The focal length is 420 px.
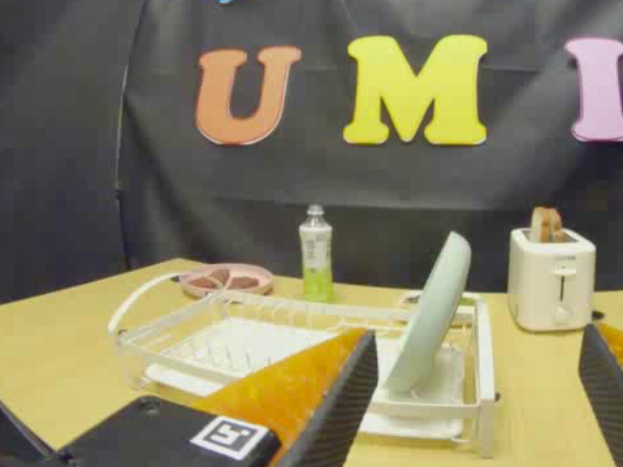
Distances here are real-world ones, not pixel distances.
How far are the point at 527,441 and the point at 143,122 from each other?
1.272m

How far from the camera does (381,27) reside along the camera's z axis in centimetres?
92.9

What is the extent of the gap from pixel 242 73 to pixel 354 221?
550mm

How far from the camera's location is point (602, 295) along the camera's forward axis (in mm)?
721

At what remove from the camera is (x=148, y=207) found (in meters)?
1.211

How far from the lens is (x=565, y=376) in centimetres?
41.2

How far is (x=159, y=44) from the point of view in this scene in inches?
45.50

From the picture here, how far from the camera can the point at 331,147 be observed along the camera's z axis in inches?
39.72

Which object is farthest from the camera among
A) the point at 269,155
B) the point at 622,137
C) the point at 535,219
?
the point at 269,155

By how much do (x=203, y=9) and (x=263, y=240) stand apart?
800 mm

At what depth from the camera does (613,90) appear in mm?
748

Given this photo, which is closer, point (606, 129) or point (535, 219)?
point (535, 219)

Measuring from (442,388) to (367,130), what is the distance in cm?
72.7

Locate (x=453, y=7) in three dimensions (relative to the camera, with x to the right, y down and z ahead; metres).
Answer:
(0.312, -0.649, 0.862)

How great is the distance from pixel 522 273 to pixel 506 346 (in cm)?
14.0

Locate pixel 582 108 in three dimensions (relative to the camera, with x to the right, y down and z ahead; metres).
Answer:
(0.618, -0.332, 0.786)

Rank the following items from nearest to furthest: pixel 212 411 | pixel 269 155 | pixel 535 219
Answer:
pixel 212 411 < pixel 535 219 < pixel 269 155

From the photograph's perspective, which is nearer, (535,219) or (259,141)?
(535,219)

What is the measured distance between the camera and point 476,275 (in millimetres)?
926

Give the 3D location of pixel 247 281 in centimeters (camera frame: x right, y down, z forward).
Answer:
(-14.5, 12.0, 90.5)

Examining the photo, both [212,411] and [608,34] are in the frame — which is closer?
[212,411]

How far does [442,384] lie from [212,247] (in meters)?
0.837

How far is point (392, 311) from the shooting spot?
566 mm
